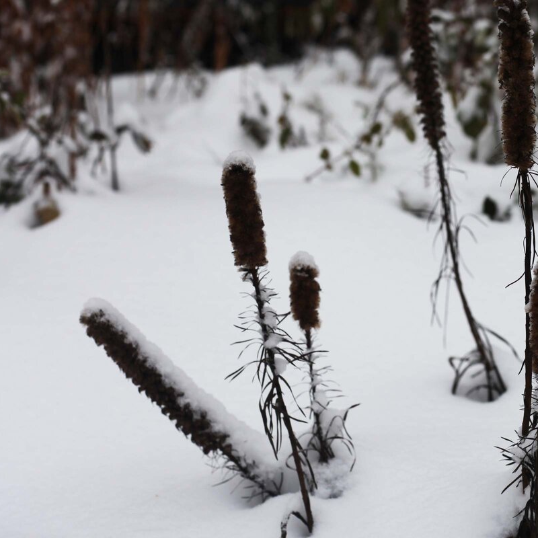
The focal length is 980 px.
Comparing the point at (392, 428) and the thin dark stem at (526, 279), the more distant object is the point at (392, 428).
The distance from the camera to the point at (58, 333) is 131 centimeters.
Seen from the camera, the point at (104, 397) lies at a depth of 118 centimeters.
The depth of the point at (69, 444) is 109 centimeters.
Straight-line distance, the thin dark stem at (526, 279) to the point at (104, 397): 56 centimeters.
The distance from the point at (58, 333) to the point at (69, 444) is 26 centimeters.
